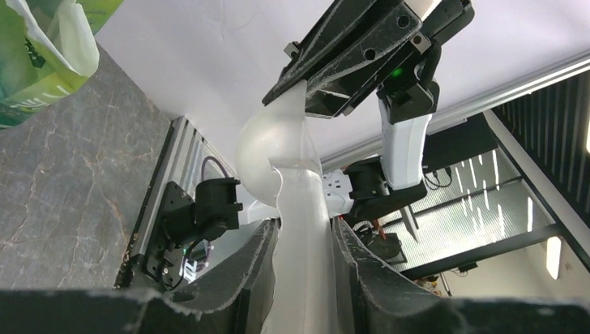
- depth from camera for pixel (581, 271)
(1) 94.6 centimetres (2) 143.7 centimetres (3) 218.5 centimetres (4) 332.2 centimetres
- 4
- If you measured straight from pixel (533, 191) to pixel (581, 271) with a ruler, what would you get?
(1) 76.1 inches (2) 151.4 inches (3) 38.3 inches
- 3
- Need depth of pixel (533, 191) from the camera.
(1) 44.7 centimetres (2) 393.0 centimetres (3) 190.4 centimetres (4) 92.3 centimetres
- 2
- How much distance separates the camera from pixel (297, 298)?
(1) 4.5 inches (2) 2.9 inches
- 1
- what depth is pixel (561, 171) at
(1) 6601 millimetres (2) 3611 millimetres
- 2
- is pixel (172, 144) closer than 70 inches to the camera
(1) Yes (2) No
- 1
